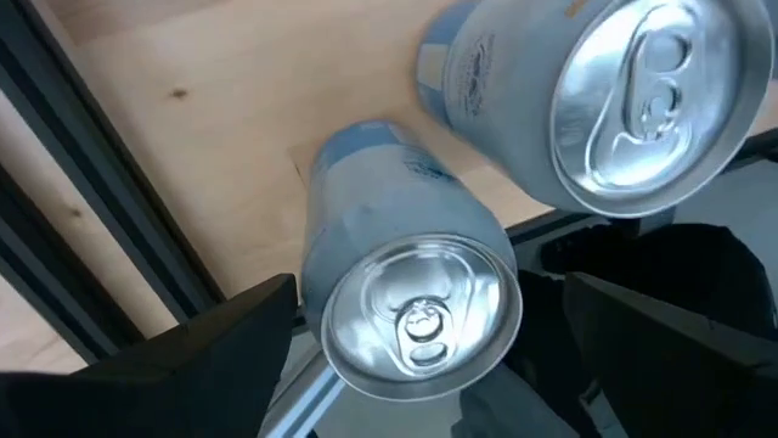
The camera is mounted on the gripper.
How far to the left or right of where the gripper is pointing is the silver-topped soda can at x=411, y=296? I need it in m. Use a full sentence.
I need to move sideways to line up with the silver-topped soda can at x=411, y=296, and the move is 0.005 m left.
